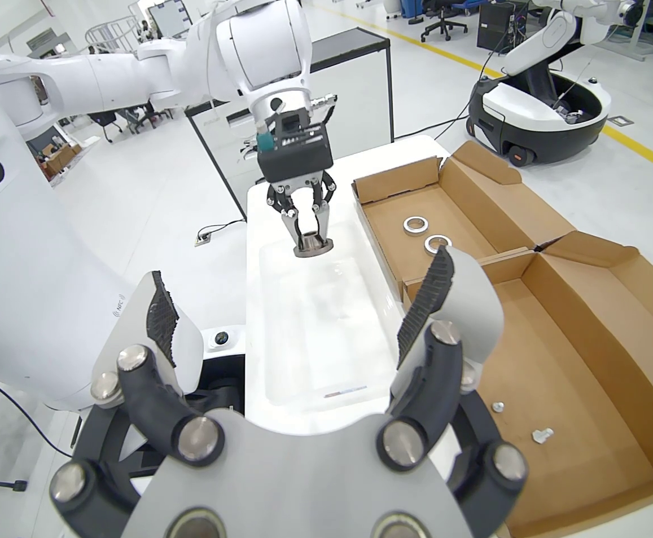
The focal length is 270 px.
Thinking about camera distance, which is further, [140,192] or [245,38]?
[140,192]

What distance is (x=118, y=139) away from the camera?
4097mm

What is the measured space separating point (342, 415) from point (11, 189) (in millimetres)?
517

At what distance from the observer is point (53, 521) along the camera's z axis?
36.11 inches

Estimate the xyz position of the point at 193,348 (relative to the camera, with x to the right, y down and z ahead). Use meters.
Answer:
(-0.269, 0.160, 0.530)

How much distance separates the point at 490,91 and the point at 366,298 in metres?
1.877

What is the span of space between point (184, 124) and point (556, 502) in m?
4.645

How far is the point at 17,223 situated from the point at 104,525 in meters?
0.410

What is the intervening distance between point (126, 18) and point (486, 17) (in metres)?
5.508

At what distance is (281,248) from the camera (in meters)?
0.653

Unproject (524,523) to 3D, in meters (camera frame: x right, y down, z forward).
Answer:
(0.218, 0.280, 0.293)

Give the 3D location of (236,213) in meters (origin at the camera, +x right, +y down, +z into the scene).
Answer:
(-0.675, -0.405, 1.931)

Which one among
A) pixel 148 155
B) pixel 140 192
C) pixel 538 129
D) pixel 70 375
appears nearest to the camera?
pixel 70 375

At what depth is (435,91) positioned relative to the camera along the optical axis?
2.489 m

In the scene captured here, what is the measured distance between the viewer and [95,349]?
1.176ft

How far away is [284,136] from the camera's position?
24.6 centimetres

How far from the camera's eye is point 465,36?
3272 mm

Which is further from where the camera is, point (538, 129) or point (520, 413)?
point (538, 129)

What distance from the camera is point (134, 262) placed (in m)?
1.884

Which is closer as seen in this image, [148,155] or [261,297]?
[261,297]

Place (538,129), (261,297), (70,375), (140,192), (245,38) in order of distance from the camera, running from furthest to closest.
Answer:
(140,192), (538,129), (261,297), (70,375), (245,38)

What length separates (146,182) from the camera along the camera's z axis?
106.53 inches

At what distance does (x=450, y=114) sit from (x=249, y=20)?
7.878 ft
